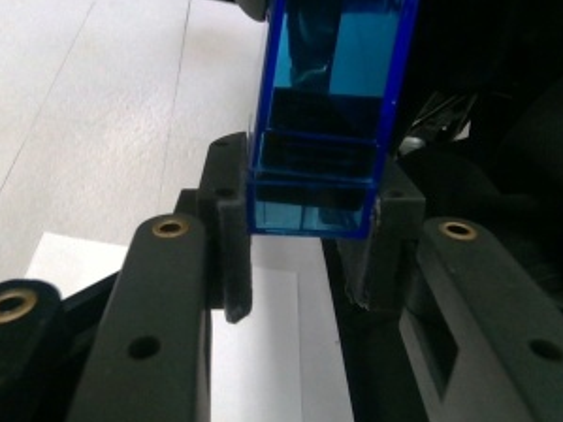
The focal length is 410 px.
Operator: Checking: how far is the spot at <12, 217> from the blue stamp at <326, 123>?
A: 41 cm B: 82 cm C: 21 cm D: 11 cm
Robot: C: 21 cm
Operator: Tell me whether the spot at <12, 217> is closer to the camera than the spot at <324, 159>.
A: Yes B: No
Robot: B: No
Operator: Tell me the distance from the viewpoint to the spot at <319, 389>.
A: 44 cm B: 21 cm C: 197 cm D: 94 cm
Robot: B: 21 cm
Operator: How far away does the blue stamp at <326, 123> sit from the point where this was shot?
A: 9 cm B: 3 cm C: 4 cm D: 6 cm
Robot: A: 9 cm
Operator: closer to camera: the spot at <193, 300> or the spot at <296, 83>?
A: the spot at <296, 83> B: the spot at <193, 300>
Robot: B: the spot at <193, 300>
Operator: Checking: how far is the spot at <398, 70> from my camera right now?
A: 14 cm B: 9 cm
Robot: B: 9 cm
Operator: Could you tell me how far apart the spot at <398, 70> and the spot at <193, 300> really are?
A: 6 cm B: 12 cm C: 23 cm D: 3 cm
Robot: A: 6 cm
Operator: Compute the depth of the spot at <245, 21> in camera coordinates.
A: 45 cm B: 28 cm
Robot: A: 45 cm
